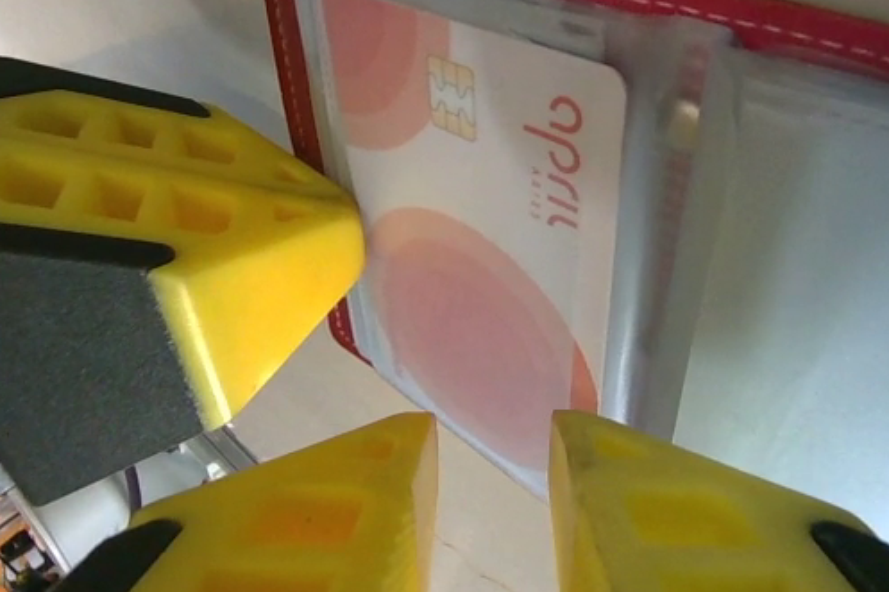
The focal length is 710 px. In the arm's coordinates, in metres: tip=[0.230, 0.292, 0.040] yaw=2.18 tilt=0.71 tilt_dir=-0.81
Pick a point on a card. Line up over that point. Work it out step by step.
Card: pixel (478, 136)
Going straight down, the gripper lands at: (576, 366)
Offset right in the image: about -0.020 m
Offset up in the image: about 0.033 m
Image right, in the arm's axes = (cos(yaw), sin(yaw)) = (cos(2.18), sin(2.18)) = (-0.572, 0.820)
Image up, in the arm's axes = (-sin(yaw), cos(yaw)) = (-0.820, -0.572)
Move = offset right * image right + offset up * image up = -0.020 * (-0.572, 0.820) + 0.033 * (-0.820, -0.572) = (-0.016, -0.035) m
Goal = tip + move = (0.230, 0.292) + (-0.016, -0.035) = (0.214, 0.257) m
Distance to move = sqrt((-0.016)^2 + (-0.035)^2) = 0.038 m
Lined up before the move (within 0.02 m)? 0.038 >= 0.02, so no
